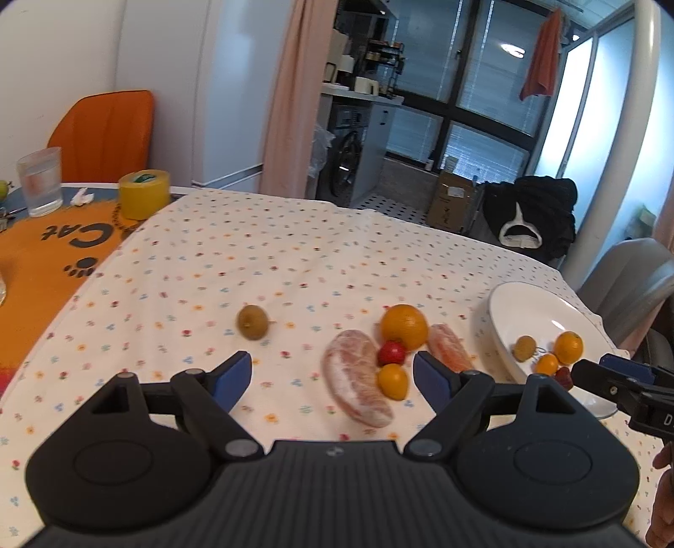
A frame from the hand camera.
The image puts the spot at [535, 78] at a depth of 1.4 meters.
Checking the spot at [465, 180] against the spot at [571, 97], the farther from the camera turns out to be the spot at [465, 180].
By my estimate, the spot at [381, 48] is 2.1 meters from the camera.
